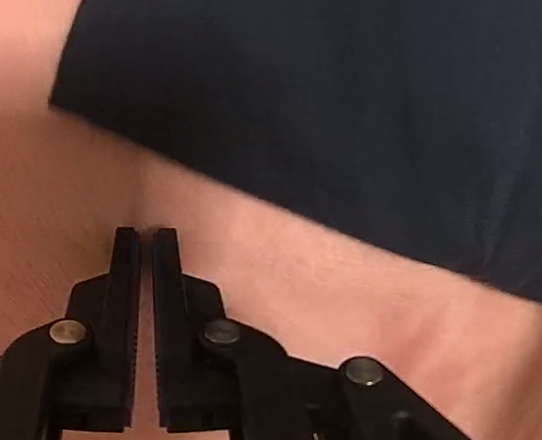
**Less than 2.8 in between the lens and the folded navy garment near x=383, y=2?**
nope

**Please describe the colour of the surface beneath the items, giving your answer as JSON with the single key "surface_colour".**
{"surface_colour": "pinkish tan"}

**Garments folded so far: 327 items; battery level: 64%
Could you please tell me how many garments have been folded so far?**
327 items

**In this picture, how far from the camera is the spot at x=360, y=287?**
around 6.9 in

**So how far is the spot at x=418, y=365 from the spot at x=147, y=219?**
around 5.5 in

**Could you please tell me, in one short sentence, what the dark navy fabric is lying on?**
The dark navy fabric is lying on a pinkish-tan surface.

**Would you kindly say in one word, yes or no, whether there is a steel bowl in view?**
No

